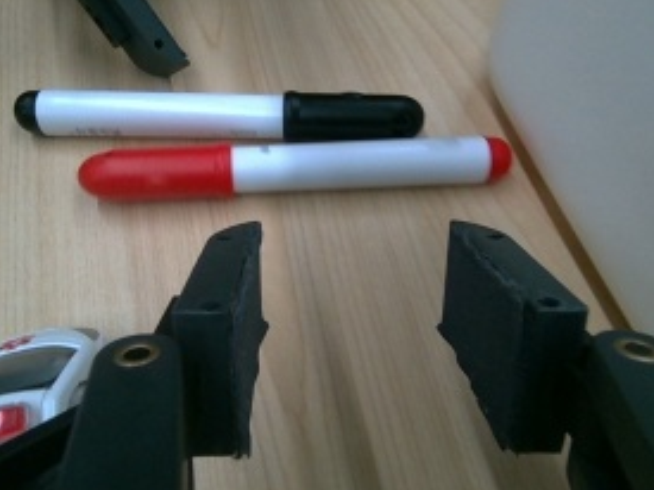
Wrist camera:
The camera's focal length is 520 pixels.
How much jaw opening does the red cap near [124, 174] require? 1.6 cm.
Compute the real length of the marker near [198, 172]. 13.7 cm.
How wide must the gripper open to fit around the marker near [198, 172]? 1.4 cm.
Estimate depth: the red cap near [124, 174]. 15.8 cm.
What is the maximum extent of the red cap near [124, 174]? 4.6 cm.
